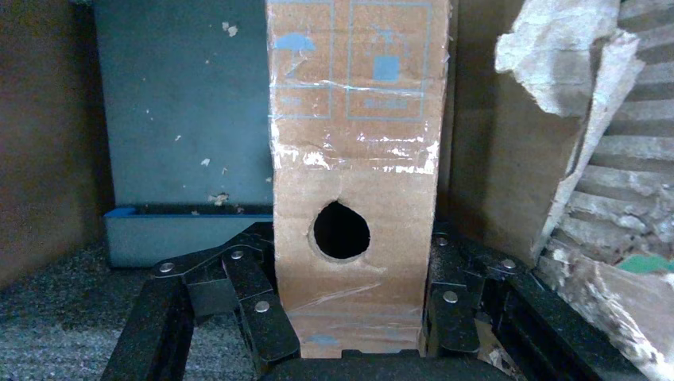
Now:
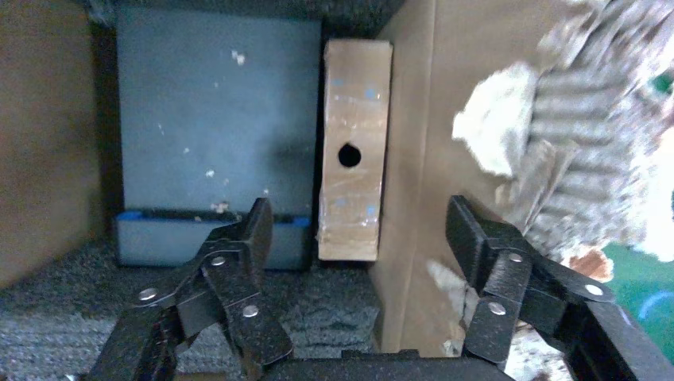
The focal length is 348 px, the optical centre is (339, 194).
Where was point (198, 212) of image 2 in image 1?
[195, 205]
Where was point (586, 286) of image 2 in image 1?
on the gripper
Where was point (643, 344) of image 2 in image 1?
on the gripper
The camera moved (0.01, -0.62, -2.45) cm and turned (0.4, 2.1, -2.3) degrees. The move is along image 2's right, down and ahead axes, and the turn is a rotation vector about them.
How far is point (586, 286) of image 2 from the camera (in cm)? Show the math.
In image 1: it moves with the camera, so can't triangulate
Depth by eye ~ 9.5 cm
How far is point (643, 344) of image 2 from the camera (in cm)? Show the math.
In image 1: it moves with the camera, so can't triangulate
Depth by eye ~ 7.7 cm
